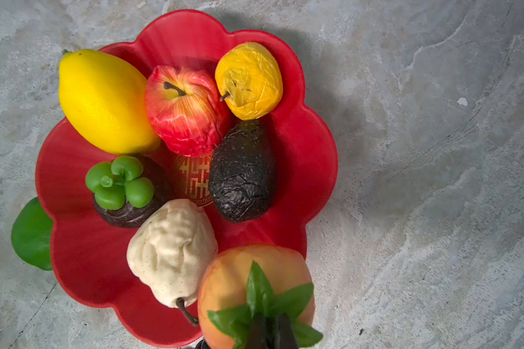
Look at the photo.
<question>Up or down: where is the wrinkled yellow-orange fruit seen at (247, 70) in the image relative to the dark crinkled avocado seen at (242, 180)?</question>
<answer>Up</answer>
<question>Is the width of the dark crinkled avocado too great for fingers that open to 30 mm? Yes or no?</question>
<answer>Yes</answer>
<question>Within the camera frame, is the red apple situated up or down from the dark crinkled avocado?</question>
<answer>Up</answer>
<question>Is the wrinkled yellow-orange fruit seen at (247, 70) narrow enough to fit in the gripper, which opens to 22 mm? Yes or no?</question>
<answer>No</answer>
